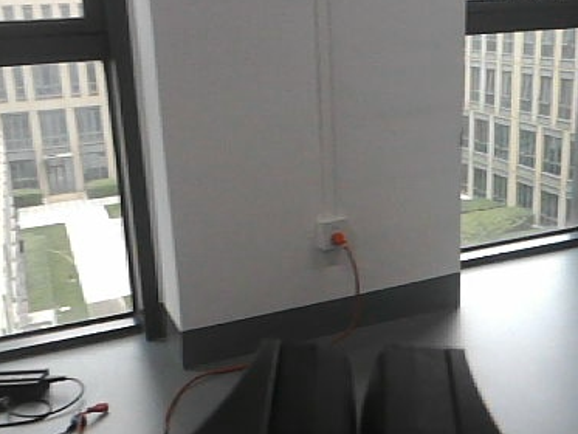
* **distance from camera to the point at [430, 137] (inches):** 85.2
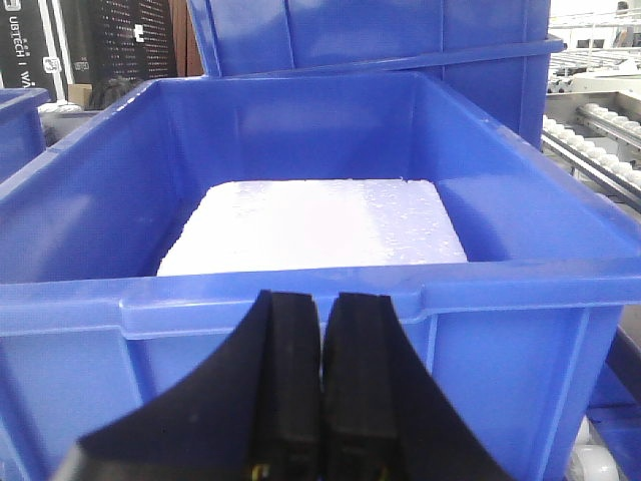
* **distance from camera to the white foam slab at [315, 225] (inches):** 17.5
